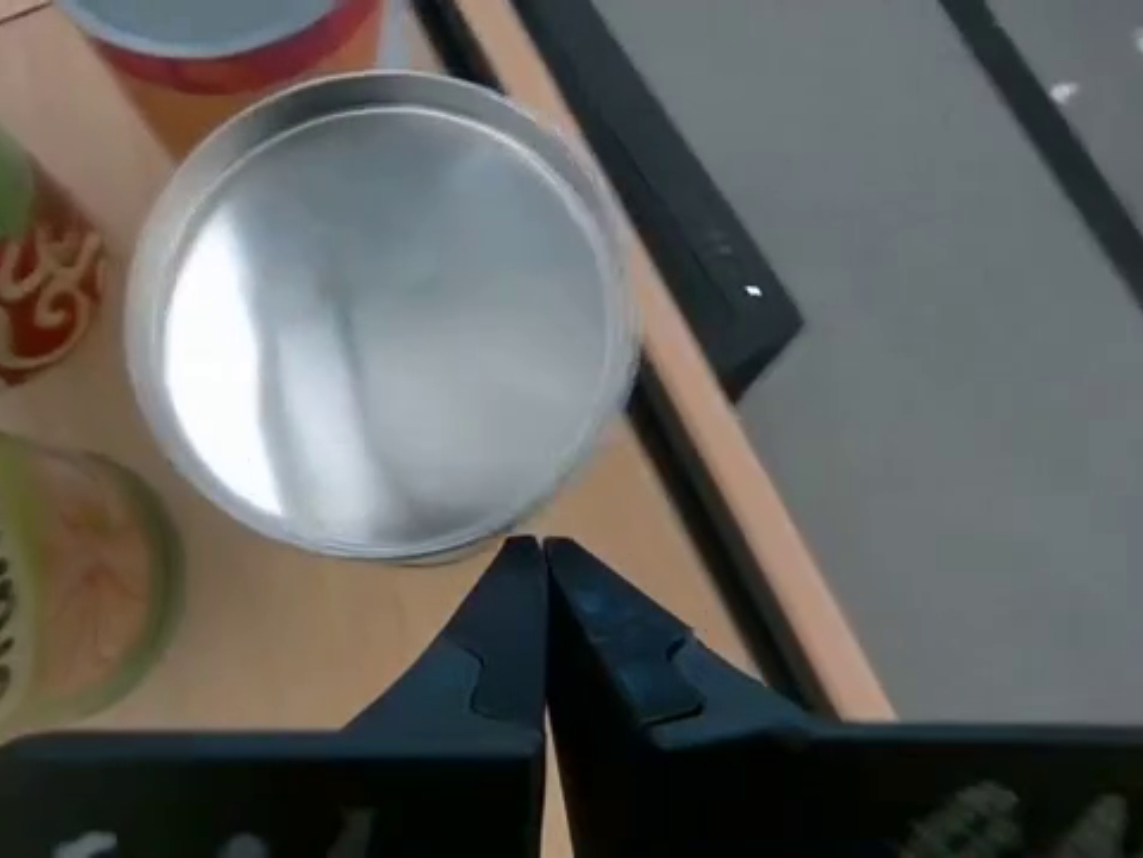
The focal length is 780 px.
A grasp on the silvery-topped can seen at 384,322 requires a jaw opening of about 71 mm.
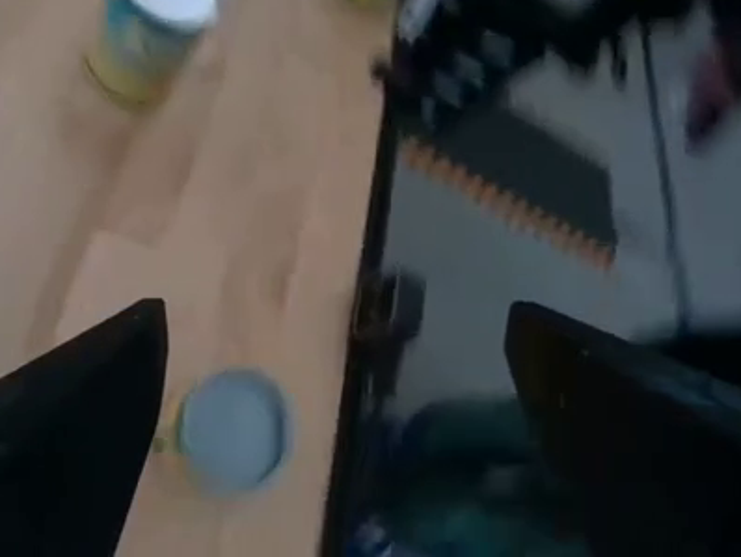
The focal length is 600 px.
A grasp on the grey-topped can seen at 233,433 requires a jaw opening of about 75 mm.
